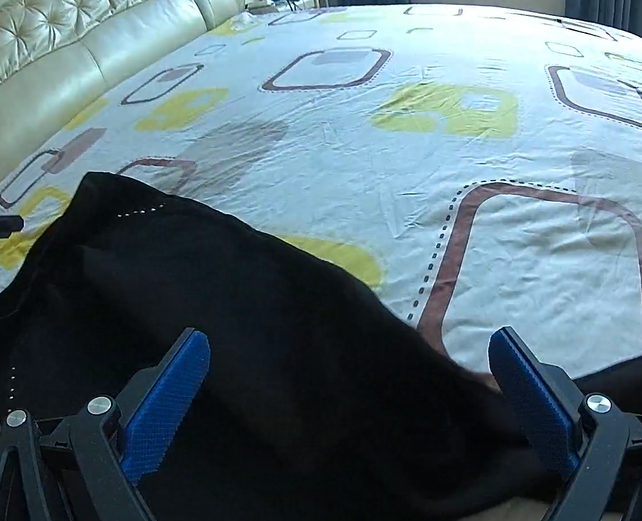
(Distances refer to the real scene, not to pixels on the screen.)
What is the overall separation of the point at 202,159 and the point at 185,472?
1.332 ft

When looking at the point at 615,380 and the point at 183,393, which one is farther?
the point at 615,380

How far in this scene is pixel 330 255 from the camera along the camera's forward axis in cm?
30.8

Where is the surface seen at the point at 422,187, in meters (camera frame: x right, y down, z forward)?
(0.103, -0.074, 0.341)

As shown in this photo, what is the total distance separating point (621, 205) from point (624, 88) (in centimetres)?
42.1

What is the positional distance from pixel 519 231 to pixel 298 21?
1.16 m

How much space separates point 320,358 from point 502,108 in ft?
1.41

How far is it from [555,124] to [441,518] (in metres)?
0.48

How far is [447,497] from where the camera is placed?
15.4 cm

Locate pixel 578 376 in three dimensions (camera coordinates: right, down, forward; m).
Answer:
(0.176, 0.086, 0.186)

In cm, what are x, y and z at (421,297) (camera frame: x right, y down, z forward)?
(7.7, 3.0, 26.1)

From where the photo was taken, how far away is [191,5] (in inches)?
43.88

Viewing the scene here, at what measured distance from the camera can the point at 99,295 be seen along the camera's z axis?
306mm

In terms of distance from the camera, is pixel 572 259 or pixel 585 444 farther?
pixel 572 259

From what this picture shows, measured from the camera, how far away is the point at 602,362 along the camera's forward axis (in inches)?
7.28

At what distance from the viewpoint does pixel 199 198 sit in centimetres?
40.8

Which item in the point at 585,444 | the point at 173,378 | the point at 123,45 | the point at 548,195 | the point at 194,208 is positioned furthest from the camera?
the point at 123,45

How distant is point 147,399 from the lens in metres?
0.08

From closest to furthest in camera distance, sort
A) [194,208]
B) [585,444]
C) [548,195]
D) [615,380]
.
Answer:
[585,444] → [615,380] → [548,195] → [194,208]

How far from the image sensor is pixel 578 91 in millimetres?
430

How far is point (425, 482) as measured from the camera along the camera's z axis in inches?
6.38

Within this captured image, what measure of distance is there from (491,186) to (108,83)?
4.004 feet
